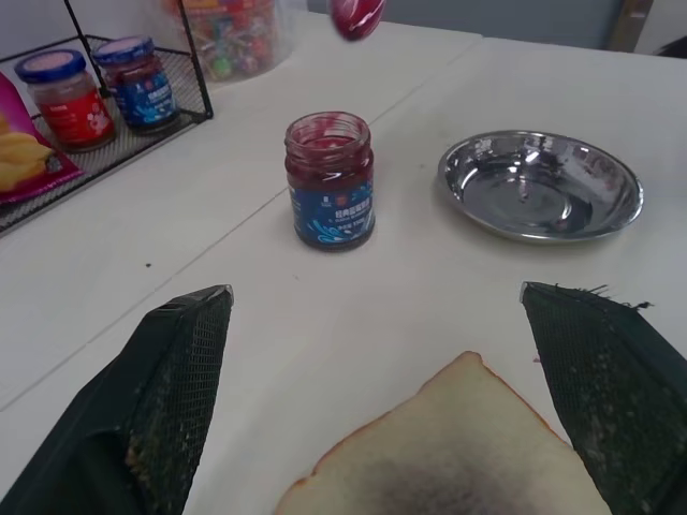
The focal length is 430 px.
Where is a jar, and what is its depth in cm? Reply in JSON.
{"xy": [330, 158], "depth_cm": 24.6}
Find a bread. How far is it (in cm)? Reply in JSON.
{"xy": [464, 450], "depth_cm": 18.1}
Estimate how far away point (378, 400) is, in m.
0.21
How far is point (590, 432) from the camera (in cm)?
7.5
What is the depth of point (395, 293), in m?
0.26
